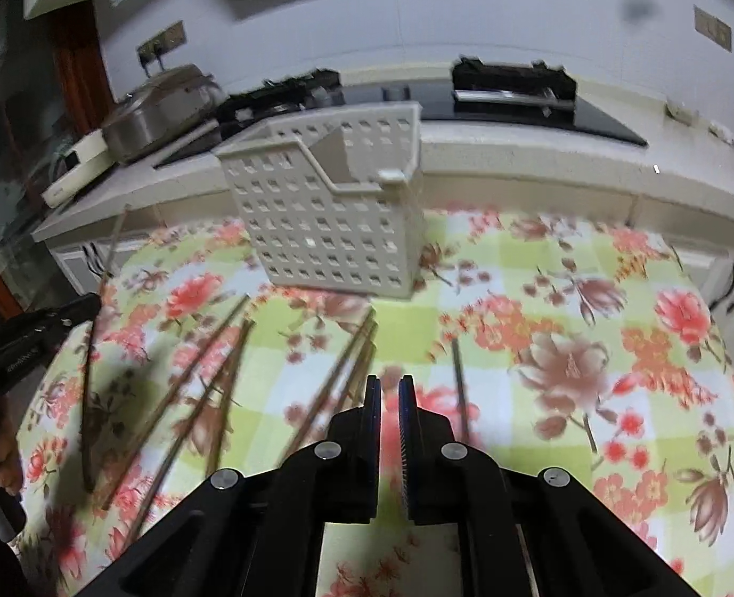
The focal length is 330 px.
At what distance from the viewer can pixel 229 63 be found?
0.778 metres

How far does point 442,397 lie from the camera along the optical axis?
0.688 ft

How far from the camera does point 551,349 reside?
21.9cm

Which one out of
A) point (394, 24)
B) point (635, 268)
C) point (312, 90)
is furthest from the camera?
point (394, 24)

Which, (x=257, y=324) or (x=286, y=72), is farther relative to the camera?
(x=286, y=72)

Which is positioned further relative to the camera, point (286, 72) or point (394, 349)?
point (286, 72)

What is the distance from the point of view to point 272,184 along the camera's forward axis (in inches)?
9.17

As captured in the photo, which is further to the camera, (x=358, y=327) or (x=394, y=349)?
(x=358, y=327)

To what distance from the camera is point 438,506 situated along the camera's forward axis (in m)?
0.062

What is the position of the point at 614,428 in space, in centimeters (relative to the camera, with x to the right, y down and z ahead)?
(16.6, 8.7, 16.2)

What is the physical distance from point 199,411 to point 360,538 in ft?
0.516

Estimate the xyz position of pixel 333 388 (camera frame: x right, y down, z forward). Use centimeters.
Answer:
(-2.4, 6.4, 22.8)

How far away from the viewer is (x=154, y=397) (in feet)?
0.795

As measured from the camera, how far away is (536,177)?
0.299 meters

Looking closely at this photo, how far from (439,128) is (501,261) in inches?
6.65

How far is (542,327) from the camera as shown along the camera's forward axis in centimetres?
23.6

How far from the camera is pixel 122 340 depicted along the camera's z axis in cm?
30.7

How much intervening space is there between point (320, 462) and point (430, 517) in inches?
1.16

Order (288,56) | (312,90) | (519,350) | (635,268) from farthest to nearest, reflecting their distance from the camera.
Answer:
(288,56) > (312,90) > (635,268) > (519,350)

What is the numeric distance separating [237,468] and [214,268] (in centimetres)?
25.5

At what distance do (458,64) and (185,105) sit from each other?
70.7 centimetres

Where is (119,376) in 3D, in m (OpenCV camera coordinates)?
(-0.263, 0.079, 0.267)

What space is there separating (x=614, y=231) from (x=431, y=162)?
241 mm
